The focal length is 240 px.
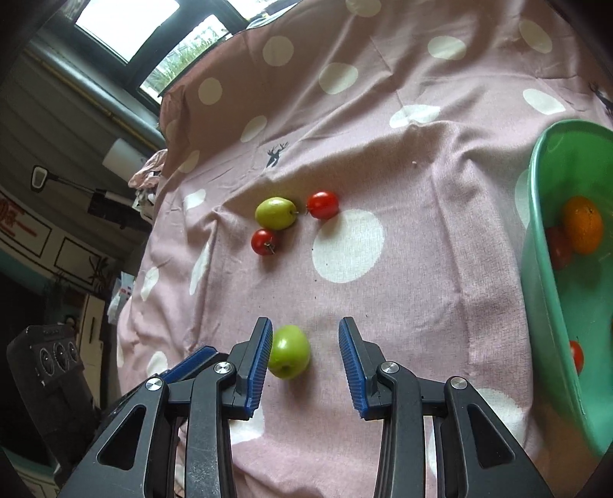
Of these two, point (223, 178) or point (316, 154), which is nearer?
point (316, 154)

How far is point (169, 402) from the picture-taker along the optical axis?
61 mm

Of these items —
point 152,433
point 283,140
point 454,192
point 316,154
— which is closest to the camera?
point 152,433

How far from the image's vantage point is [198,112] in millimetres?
440

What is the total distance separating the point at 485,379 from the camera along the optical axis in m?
0.09

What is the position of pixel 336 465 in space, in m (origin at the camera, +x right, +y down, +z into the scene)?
(0.021, 0.138, 0.116)

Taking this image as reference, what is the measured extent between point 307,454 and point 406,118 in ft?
1.12

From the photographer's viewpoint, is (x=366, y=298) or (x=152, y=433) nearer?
(x=152, y=433)

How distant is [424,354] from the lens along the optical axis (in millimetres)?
130

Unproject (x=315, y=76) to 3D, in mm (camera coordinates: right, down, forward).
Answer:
(17, -318, 312)

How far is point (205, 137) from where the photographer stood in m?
0.47

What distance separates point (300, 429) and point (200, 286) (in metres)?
0.17

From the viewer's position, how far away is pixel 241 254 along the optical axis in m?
0.27

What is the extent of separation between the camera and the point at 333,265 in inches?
7.86

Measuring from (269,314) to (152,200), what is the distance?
1.840 feet

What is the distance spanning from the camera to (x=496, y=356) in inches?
3.46

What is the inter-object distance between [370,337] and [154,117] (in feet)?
4.73

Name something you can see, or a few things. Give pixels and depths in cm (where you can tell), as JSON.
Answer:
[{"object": "green fruit", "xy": [288, 356], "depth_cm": 15.4}, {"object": "green bowl", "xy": [552, 291]}]
